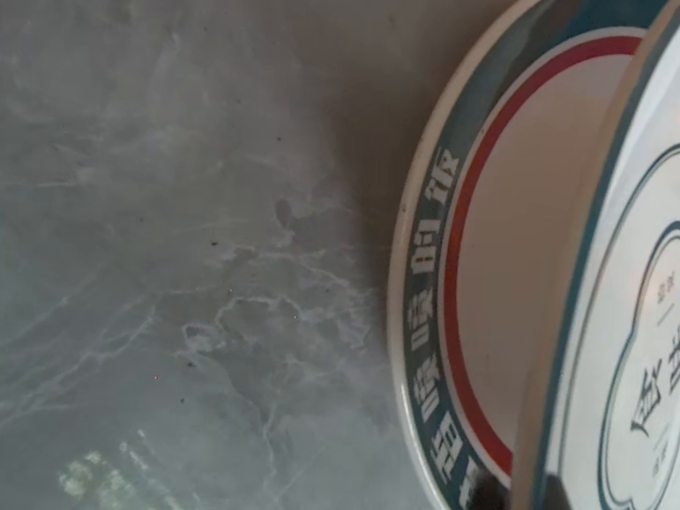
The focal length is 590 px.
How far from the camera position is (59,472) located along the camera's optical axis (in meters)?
0.17

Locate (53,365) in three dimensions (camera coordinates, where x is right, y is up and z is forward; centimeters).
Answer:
(-6.2, -2.2, 17.0)

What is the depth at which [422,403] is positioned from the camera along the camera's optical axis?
0.16m

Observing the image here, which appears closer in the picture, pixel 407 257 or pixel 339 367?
pixel 407 257

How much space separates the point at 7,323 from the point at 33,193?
2.8 centimetres

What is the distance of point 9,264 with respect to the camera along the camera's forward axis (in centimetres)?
16.4

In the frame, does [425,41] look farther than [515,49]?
Yes

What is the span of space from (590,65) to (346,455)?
0.14 metres

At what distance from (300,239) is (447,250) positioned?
0.04 metres

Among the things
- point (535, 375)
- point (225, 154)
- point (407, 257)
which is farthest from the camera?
point (225, 154)

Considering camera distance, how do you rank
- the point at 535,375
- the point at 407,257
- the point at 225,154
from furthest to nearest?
1. the point at 225,154
2. the point at 407,257
3. the point at 535,375

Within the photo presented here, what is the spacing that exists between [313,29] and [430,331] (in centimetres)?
8.7

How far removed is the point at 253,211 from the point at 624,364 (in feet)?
0.35

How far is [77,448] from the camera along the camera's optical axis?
174mm

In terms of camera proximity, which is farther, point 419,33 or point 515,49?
point 419,33

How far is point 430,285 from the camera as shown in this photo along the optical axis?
0.531 feet

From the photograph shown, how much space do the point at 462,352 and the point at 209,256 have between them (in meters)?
0.07

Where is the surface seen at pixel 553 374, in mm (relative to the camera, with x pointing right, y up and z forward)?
(27, -15, 74)

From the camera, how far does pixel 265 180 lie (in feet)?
0.58

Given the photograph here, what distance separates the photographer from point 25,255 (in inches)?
6.48

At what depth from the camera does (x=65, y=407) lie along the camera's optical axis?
0.17 metres

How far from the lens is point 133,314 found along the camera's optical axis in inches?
6.80

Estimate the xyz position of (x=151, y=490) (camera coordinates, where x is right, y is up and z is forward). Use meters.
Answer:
(-0.043, -0.054, 0.180)
